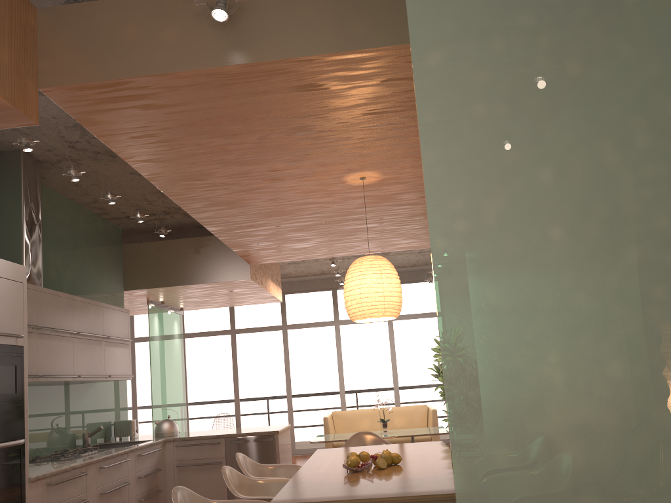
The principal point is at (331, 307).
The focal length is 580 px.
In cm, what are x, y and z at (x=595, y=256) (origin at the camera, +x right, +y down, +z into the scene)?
(60, -12, 131)

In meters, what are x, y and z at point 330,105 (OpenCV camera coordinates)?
(0.00, -1.06, 3.03)

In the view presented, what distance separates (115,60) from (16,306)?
6.18 ft

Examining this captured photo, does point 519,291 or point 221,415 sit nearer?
point 519,291

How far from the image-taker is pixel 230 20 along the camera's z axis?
8.55ft

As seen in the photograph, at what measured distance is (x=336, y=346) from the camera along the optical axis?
11.1 meters

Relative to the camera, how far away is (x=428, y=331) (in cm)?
1096

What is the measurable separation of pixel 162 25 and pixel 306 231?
9.84ft

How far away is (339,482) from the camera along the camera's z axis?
3.16 meters

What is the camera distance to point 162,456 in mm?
5913

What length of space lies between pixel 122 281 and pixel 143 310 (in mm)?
1761

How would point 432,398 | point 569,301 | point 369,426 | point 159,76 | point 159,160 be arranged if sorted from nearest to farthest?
point 569,301 → point 159,76 → point 159,160 → point 369,426 → point 432,398

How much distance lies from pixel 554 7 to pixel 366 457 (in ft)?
9.64

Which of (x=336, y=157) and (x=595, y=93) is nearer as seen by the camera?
(x=595, y=93)

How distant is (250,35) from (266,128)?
682 mm

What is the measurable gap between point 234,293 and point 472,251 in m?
6.67

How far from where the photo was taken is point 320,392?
36.1ft

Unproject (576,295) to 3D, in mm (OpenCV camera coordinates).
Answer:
(553, -27, 1302)

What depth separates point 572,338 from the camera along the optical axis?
1292 millimetres

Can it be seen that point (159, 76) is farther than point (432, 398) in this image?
No

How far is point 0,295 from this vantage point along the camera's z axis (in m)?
3.59

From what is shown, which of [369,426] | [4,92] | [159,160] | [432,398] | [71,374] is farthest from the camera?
[432,398]

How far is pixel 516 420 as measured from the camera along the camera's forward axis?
4.21ft
